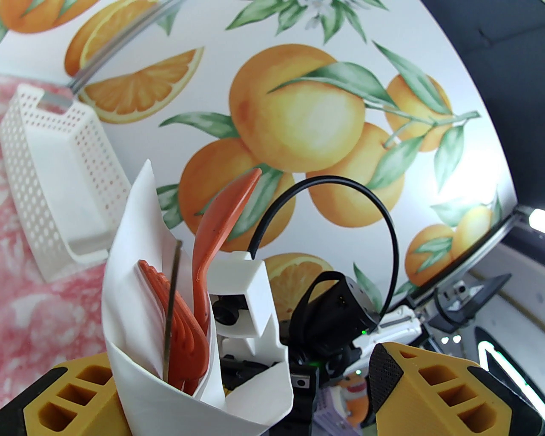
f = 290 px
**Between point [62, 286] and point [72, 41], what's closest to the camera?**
point [62, 286]

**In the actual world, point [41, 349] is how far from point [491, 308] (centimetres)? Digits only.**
454.7

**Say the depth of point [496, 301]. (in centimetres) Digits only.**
272.9

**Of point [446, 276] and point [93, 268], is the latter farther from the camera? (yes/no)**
no

